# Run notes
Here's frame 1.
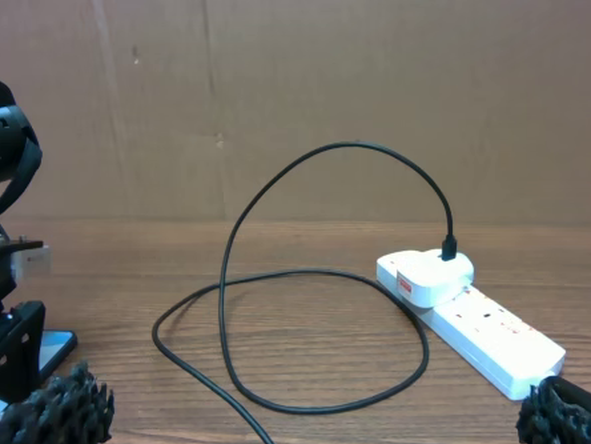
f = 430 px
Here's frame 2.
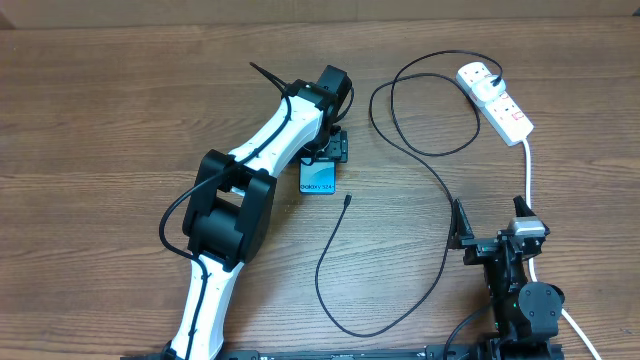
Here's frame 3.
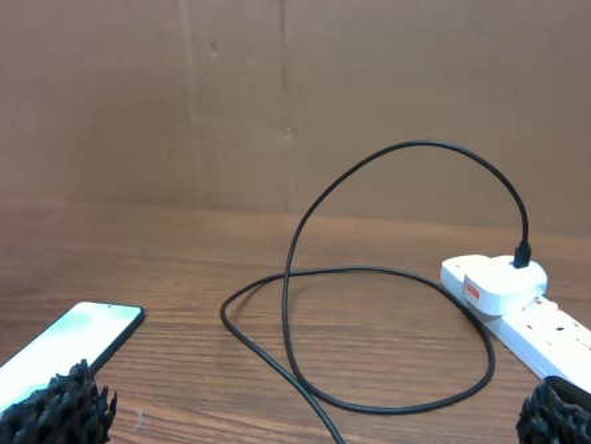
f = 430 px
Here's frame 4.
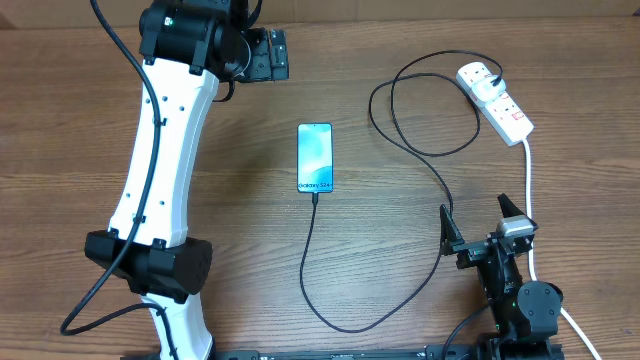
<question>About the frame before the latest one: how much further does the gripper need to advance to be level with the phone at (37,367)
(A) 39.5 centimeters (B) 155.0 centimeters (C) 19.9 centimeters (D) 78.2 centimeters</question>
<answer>C</answer>
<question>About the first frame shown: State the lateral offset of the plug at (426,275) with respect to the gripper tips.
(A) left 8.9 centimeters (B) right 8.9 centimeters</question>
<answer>B</answer>
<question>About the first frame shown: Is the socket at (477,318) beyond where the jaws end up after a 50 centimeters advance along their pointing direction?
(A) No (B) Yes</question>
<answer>A</answer>
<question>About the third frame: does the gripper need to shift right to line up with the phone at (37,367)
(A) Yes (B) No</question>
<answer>B</answer>
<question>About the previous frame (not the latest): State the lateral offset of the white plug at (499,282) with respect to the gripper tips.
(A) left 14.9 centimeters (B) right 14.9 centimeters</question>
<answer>B</answer>
